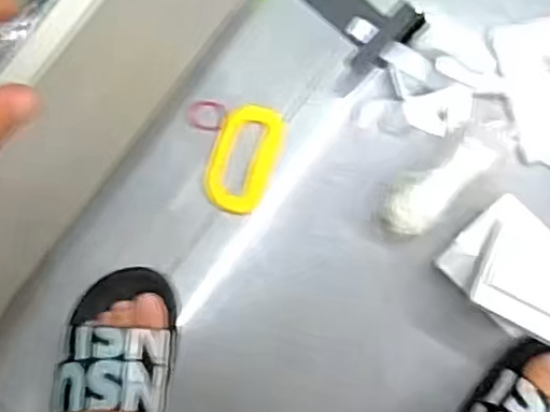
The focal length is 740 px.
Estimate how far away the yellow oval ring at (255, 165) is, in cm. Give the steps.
Edge pixels: (264, 106), (222, 212)
Actual span: about 10.8 cm
Span in pixels = sqrt((264 - 222)^2 + (212 - 106)^2) = 114 px
Distance from the camera = focal length * actual span / span in pixels = 740 * 10.8 / 114 = 70.1 cm
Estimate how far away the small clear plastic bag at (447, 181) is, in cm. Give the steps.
Edge pixels: (387, 232), (482, 139)
Actual span: about 12.0 cm
Span in pixels = sqrt((482 - 387)^2 + (232 - 139)^2) = 133 px
Distance from the camera = focal length * actual span / span in pixels = 740 * 12.0 / 133 = 66.8 cm
